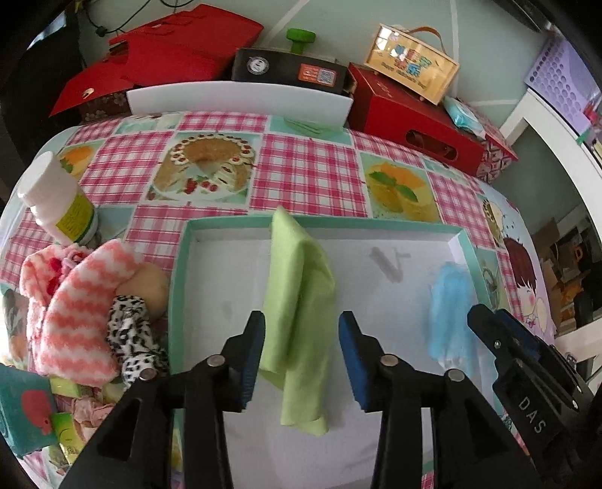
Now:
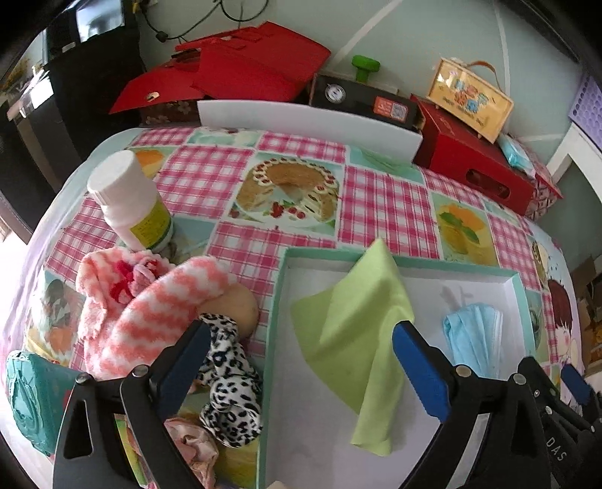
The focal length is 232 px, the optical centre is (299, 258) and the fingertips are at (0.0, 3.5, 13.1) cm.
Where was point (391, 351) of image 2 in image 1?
[312, 320]
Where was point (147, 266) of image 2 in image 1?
[73, 258]
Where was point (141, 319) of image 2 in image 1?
[63, 308]
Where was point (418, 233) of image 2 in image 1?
[343, 193]
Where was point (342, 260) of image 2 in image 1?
[252, 227]
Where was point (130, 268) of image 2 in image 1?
[60, 263]
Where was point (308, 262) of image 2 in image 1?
[216, 234]
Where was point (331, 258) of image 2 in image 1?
[237, 226]
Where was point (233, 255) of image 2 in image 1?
[149, 237]
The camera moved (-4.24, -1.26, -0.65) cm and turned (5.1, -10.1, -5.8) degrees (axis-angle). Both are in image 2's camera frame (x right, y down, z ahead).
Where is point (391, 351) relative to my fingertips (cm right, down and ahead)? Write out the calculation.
Same point in image 1: (312, 320)
Lens distortion: too large to triangulate
Depth by eye ≈ 15.4 cm
Right of the camera ≈ 6.9 cm
Down from the camera ≈ 7.0 cm
Offset = (right, down, depth) - fingertips = (6.9, 7.0, 15.4) - (0.0, 3.5, 13.1) = (6.9, 3.5, 2.3) cm
Would closing now pinch that exact spot? no
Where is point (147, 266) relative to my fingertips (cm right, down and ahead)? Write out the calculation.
Same point in image 1: (73, 258)
Lens distortion: too large to triangulate
Depth by eye ≈ 17.5 cm
Right of the camera ≈ -13.6 cm
Down from the camera ≈ 0.7 cm
Offset = (right, down, depth) - fingertips = (-13.6, 0.7, 17.5) - (0.0, 3.5, 13.1) = (-13.6, -2.8, 4.4) cm
Would closing now pinch that exact spot? no
